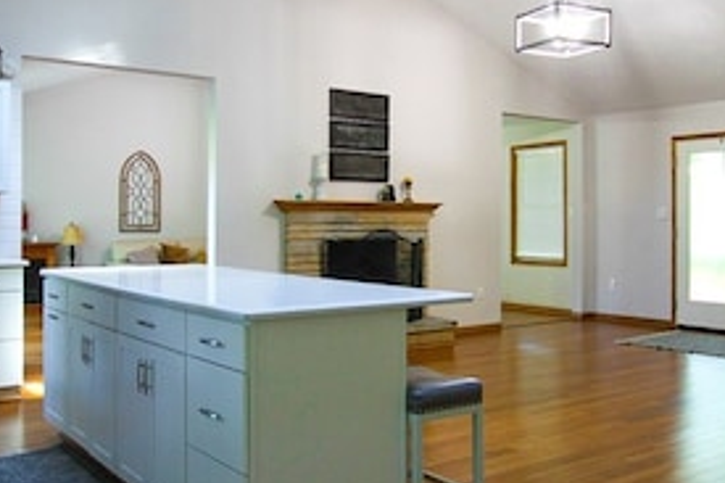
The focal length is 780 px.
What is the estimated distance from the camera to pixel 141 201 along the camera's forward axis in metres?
10.7

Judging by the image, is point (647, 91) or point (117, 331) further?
point (647, 91)

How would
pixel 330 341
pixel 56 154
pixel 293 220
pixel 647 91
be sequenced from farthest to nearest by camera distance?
1. pixel 56 154
2. pixel 647 91
3. pixel 293 220
4. pixel 330 341

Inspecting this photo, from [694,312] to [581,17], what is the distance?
13.5ft

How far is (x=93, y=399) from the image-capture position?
3.44 meters

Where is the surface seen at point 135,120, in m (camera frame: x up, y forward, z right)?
(1.65, 10.67, -3.03)

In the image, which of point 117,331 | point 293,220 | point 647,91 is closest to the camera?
point 117,331

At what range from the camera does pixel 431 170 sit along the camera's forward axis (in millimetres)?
7384

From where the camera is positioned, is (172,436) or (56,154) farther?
(56,154)

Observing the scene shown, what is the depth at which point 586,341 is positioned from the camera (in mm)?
7123

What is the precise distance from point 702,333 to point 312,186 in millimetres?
4040

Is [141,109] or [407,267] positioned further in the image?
[141,109]

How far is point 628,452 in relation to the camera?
3.75m

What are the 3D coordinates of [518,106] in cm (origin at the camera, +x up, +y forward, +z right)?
(139, 797, 162)

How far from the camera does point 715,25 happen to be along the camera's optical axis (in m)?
6.25

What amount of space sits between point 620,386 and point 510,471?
199cm

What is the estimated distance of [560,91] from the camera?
823 centimetres

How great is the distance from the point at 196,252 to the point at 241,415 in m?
8.54

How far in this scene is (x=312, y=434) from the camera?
2.42 m

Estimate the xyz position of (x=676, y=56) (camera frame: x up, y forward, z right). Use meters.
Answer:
(1.67, 6.90, 2.85)

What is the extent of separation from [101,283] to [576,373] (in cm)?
360

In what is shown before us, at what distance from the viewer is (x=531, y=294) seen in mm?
9346

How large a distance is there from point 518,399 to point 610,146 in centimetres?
449
